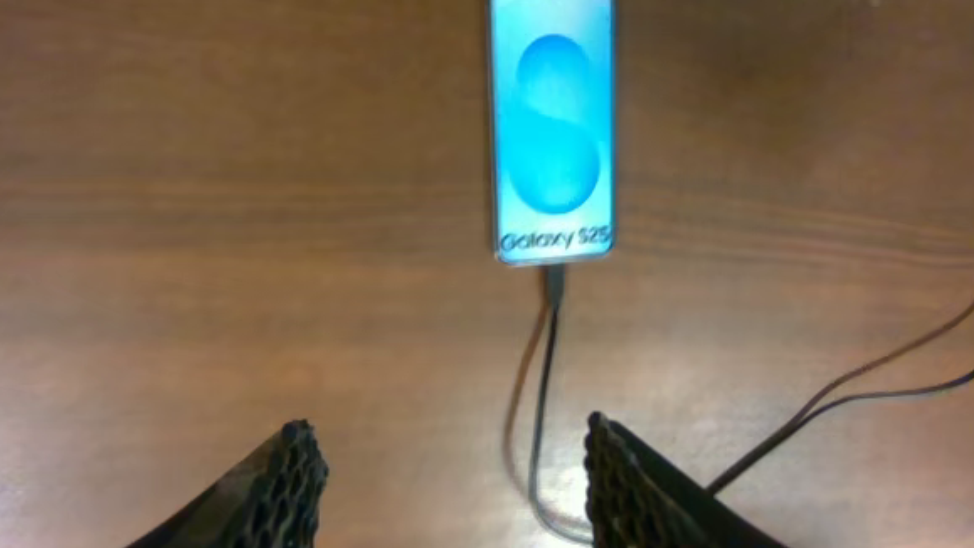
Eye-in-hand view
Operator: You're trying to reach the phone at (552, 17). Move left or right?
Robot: Right.
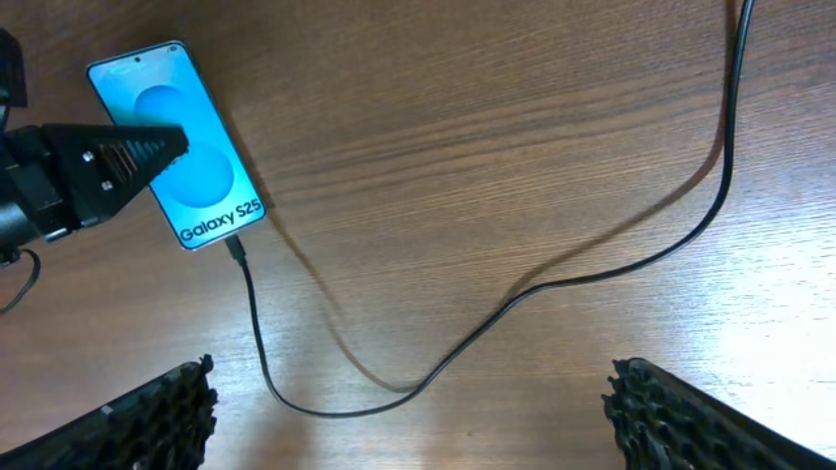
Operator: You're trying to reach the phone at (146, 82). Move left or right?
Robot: Left.
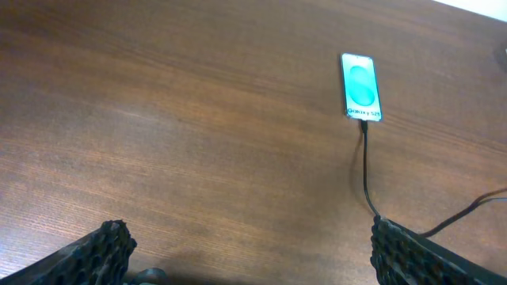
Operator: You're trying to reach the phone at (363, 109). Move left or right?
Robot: Right.
